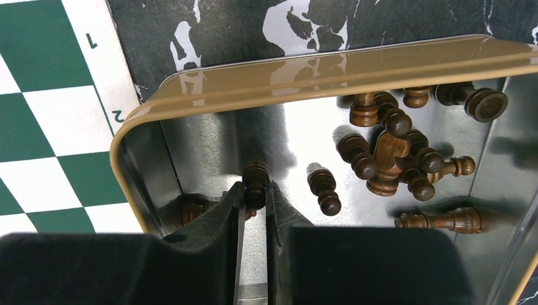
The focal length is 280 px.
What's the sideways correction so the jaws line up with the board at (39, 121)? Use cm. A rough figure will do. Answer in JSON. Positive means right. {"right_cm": -11}
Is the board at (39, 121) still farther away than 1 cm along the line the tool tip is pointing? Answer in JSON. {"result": true}
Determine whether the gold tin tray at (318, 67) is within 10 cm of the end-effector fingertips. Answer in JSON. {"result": true}
